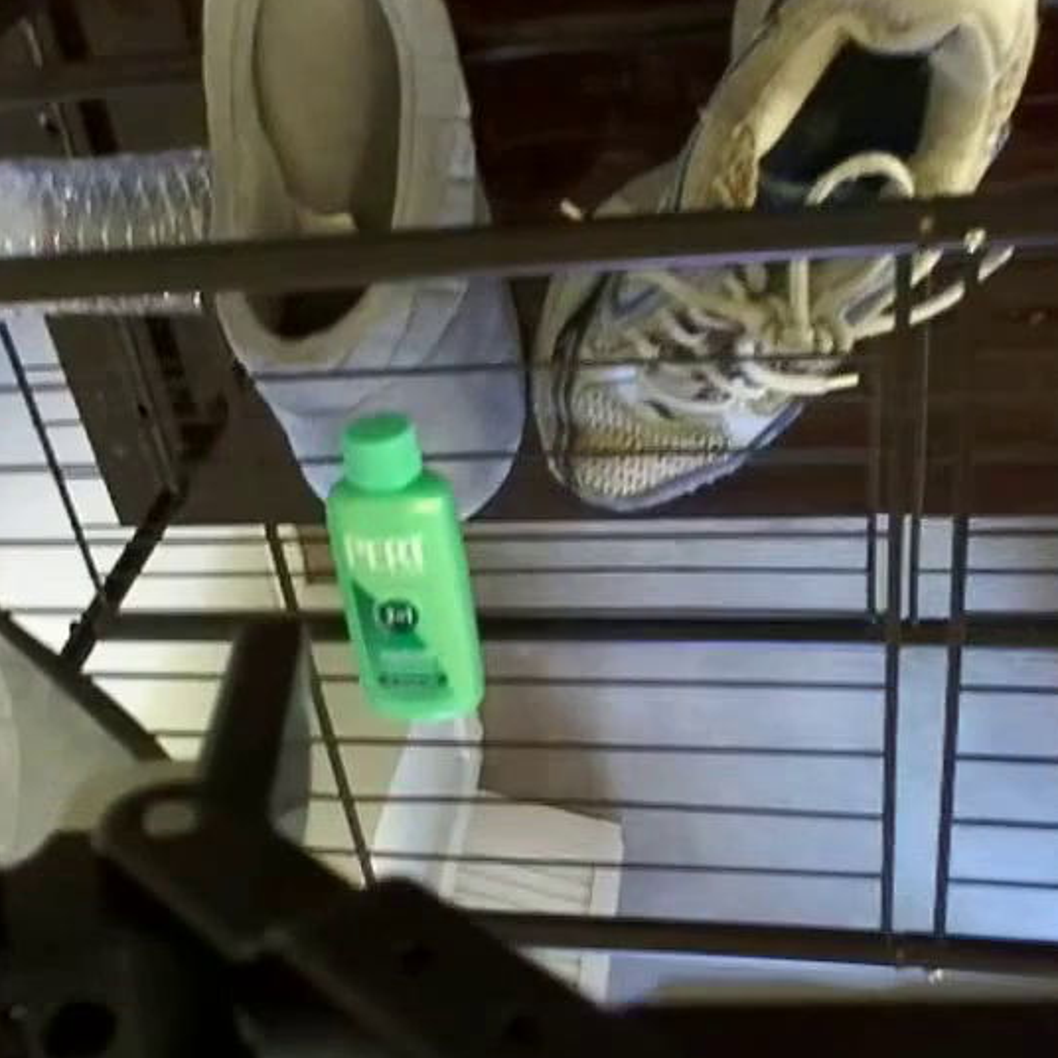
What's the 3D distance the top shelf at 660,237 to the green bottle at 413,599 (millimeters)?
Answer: My estimate is 130 millimeters.
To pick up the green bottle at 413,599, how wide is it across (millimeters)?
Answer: 39 millimeters or so.
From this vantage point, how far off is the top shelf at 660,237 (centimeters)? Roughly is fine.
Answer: The depth is 37 centimeters.
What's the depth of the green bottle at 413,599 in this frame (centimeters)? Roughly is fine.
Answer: It's 43 centimeters away.
